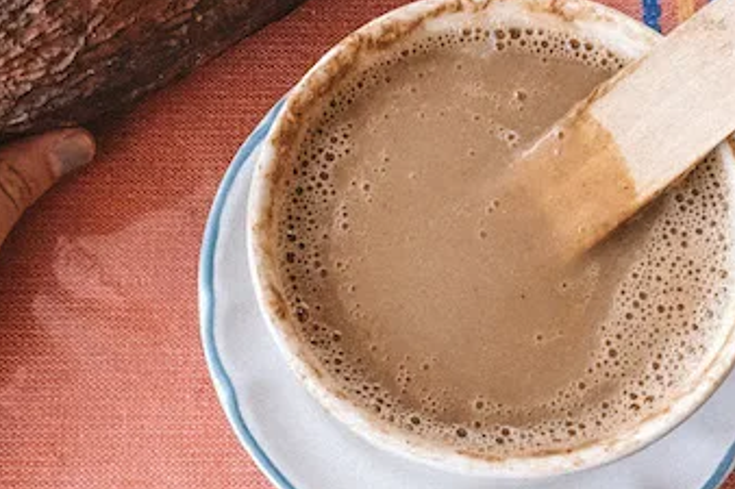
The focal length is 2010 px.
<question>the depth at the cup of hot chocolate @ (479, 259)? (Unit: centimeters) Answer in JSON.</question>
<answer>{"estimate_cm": 47.8}</answer>
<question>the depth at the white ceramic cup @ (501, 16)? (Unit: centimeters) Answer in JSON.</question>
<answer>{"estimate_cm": 48.8}</answer>
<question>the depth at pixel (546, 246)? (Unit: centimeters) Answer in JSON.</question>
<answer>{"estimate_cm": 47.7}</answer>
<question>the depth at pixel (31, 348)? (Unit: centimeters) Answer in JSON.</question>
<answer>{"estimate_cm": 52.0}</answer>
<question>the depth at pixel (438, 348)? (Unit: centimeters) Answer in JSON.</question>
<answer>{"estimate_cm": 47.0}</answer>
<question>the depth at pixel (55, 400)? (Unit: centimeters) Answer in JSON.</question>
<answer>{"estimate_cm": 51.5}</answer>
